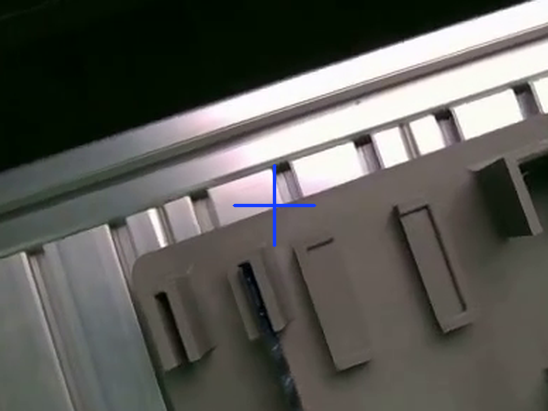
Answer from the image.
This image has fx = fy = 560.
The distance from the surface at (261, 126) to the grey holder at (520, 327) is 5.8 inches.
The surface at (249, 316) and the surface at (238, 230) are 1.7 inches apart.
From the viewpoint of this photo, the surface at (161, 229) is 10.2 inches away.
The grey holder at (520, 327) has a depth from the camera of 9.3 inches.
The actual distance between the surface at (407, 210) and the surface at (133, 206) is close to 4.8 inches.
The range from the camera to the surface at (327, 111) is 10.3 inches.
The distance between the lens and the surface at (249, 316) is 8.9 inches.
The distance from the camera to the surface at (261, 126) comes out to 10.4 inches.
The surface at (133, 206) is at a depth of 10.3 inches.
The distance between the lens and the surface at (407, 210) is 9.2 inches.
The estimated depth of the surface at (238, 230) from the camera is 9.9 inches.
